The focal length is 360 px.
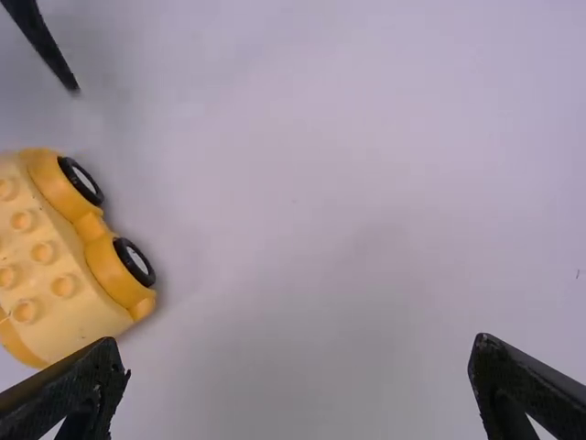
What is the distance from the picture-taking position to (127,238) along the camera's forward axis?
0.182 meters

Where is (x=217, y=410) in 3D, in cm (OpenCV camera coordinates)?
(-3.7, 8.9, 17.1)

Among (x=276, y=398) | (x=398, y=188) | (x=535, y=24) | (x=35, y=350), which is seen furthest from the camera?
(x=535, y=24)

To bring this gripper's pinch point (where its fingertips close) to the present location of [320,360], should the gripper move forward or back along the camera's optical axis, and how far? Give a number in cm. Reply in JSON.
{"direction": "forward", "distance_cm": 8.4}

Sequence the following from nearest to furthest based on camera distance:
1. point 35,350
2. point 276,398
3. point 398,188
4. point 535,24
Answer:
point 35,350
point 276,398
point 398,188
point 535,24

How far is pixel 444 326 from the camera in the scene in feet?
0.609

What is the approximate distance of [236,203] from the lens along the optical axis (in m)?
0.189

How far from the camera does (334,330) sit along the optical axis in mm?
182

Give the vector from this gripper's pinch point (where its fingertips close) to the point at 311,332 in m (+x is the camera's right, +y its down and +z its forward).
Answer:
(0.008, 0.019, 0.086)

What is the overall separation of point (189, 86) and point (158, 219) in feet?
0.250

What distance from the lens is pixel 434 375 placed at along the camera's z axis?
7.12 inches

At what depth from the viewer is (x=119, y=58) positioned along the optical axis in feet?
0.652

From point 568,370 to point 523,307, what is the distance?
3.8cm

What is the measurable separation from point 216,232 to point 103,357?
0.103 metres

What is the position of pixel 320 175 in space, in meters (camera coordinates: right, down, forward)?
(0.014, -0.026, 0.195)

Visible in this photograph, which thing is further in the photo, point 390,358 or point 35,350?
point 390,358

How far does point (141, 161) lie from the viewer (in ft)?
0.622

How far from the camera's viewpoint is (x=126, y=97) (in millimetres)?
195

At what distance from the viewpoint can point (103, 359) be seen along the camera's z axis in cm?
8.7

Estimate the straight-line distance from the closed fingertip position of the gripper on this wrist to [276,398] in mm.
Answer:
94

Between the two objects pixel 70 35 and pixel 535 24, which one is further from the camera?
pixel 535 24

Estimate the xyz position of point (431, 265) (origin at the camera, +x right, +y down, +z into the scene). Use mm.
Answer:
(73, 22, 191)

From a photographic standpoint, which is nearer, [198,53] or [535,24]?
[198,53]

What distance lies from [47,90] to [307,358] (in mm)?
198

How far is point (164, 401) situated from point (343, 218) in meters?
0.127

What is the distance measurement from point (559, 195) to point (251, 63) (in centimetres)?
19.2

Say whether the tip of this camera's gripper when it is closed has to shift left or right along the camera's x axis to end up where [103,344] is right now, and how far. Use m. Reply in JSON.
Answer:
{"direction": "left", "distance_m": 0.048}
